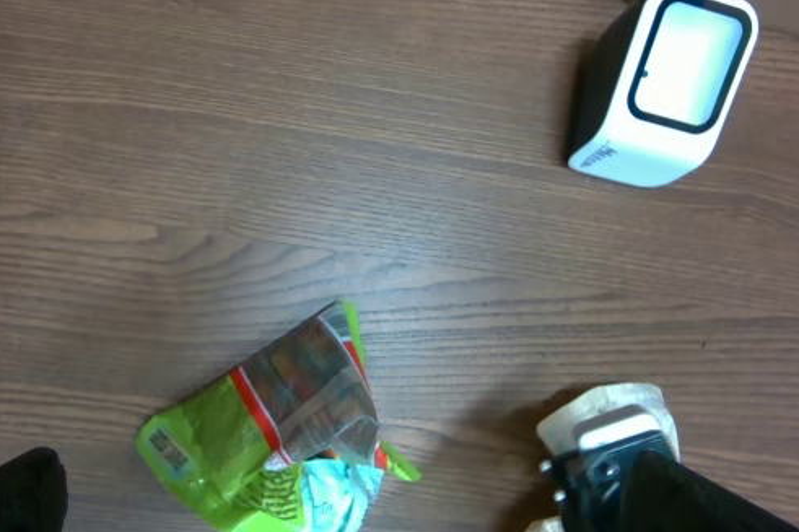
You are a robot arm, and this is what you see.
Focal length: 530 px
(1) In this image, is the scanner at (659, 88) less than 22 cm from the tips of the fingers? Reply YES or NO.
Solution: NO
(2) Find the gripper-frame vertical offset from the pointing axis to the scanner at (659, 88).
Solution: up: 3.9 cm
